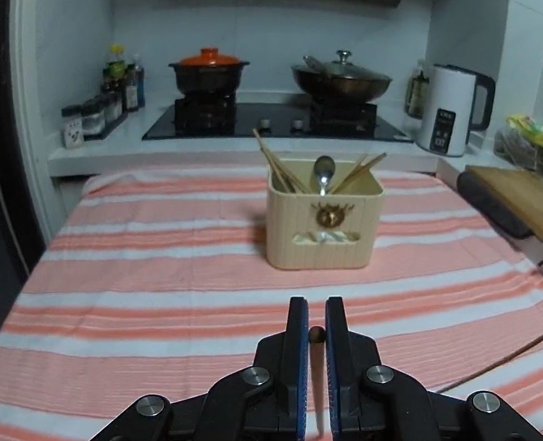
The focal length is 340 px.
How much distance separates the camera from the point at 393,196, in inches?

26.2 inches

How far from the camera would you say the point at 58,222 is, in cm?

74.1 centimeters

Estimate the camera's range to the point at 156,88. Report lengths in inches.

44.4 inches

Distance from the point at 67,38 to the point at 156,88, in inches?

18.1 inches

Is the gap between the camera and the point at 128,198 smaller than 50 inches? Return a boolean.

true

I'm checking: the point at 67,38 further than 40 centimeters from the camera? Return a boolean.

true

